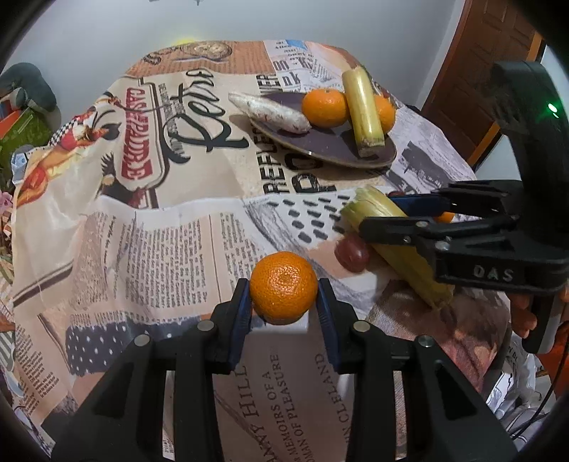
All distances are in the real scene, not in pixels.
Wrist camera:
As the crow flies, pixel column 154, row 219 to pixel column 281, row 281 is 12.7 cm.
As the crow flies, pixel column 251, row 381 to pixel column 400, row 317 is 11.0 cm.
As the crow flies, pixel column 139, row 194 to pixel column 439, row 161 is 40.6 cm.
